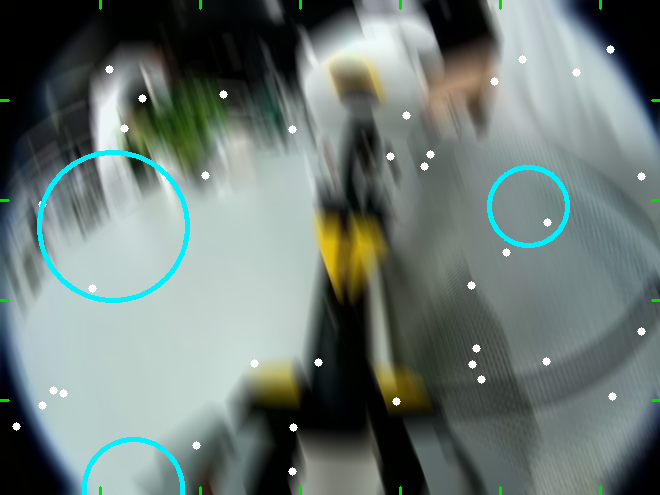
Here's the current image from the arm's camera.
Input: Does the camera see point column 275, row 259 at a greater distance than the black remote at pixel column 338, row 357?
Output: Yes
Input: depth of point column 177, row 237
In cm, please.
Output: Depth: 25.7 cm.
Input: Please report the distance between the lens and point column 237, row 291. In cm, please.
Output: Close to 18.4 cm.
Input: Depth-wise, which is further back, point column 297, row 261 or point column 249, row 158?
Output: Point column 249, row 158 sits farther back.
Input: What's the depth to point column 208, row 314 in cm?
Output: It's 16.1 cm away.
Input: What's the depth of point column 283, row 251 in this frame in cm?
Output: It's roughly 23.5 cm from the lens.
